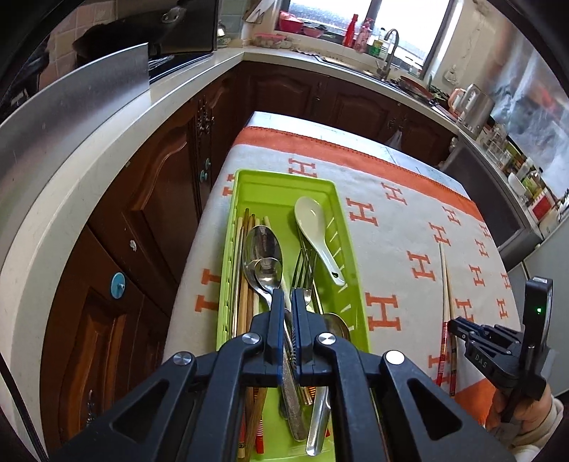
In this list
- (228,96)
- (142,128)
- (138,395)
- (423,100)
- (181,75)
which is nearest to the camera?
(138,395)

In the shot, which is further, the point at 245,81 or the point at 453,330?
the point at 245,81

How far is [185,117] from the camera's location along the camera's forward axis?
14.37 inches

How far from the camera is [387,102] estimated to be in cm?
73.4

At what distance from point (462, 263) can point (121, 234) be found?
0.554 metres

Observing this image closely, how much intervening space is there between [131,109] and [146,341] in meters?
0.393

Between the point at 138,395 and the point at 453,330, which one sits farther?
the point at 453,330

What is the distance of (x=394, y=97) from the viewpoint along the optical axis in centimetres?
70.4

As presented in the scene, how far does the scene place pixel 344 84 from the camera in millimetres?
697

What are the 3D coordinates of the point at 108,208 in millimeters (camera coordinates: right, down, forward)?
(-209, -38, 197)

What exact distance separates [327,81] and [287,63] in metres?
0.175

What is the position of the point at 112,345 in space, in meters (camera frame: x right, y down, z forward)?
(-0.246, 0.152, 0.216)

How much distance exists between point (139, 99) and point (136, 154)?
0.096 metres

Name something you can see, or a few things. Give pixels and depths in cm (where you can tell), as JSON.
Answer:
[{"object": "larger spoon", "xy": [262, 245], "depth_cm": 20.3}, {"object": "lime-green tray", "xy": [284, 176], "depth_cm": 24.7}, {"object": "small metal spoon", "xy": [268, 271], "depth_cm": 20.0}, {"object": "white ceramic spoon", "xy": [314, 226], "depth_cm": 24.9}, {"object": "sleeve", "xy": [549, 424]}]

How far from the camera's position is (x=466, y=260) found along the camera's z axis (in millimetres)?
308

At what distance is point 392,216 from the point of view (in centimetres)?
31.8

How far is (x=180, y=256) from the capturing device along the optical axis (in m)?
0.524

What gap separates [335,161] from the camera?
372mm
